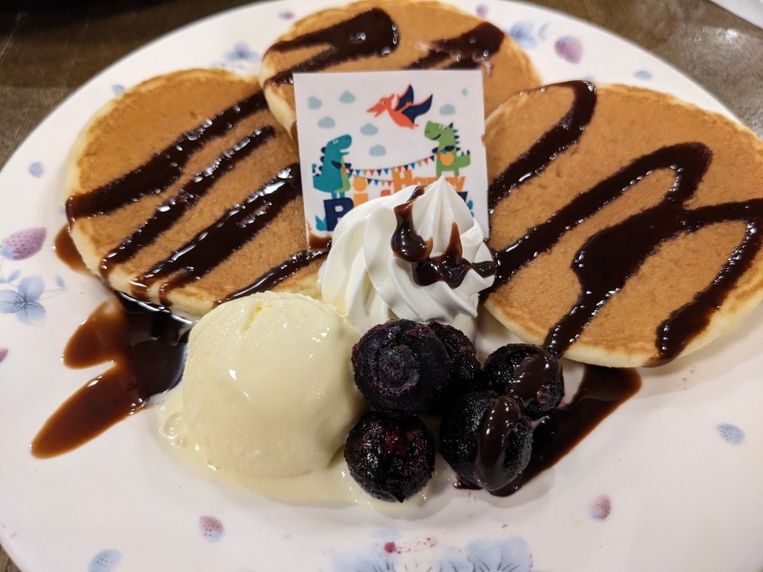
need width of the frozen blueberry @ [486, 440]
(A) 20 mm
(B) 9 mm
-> A
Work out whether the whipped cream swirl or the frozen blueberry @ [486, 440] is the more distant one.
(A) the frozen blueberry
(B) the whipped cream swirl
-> B
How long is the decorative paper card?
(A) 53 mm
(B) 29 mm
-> A
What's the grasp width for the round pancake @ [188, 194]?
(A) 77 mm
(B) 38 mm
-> A
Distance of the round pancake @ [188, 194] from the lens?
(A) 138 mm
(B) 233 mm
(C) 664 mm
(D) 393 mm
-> B
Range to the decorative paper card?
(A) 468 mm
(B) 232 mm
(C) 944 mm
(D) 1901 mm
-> B
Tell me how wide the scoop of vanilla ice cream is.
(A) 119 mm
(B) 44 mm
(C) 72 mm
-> B
